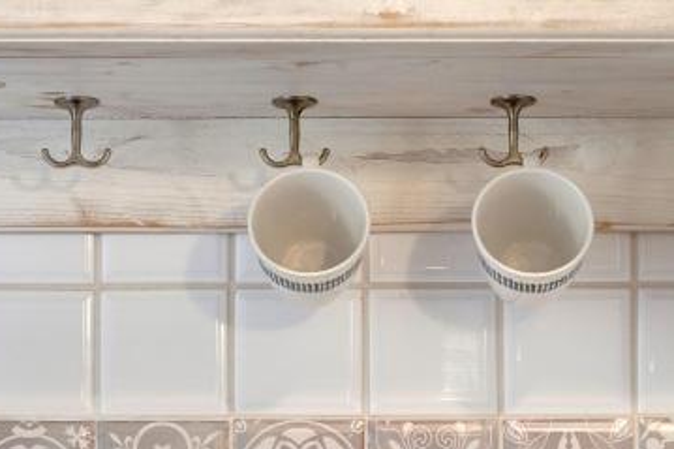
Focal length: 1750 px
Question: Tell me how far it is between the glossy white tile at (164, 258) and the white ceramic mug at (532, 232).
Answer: Roughly 1 foot.

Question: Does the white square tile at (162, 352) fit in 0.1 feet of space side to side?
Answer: No.

